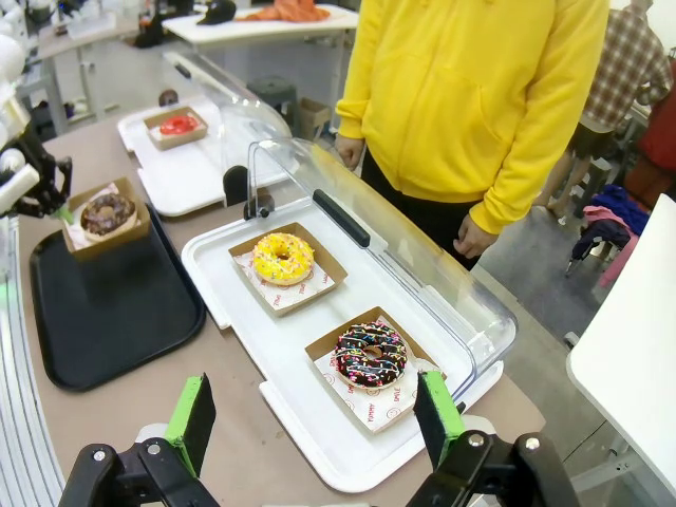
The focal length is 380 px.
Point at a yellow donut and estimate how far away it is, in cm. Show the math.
Location: (282, 258)
Edge pixels: (254, 259), (313, 259)
Apparent size = 313 − 254 = 59 px
Real size ≈ 8.9 cm
Distance = focal length × real size / apparent size = 380 × 8.9 / 59 = 57.3 cm
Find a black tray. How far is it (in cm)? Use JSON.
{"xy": [113, 311], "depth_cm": 50.9}
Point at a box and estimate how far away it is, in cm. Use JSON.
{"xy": [324, 259], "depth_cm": 60.0}
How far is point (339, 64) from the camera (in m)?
2.391
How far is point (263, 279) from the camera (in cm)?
56.8
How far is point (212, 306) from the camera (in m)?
0.512
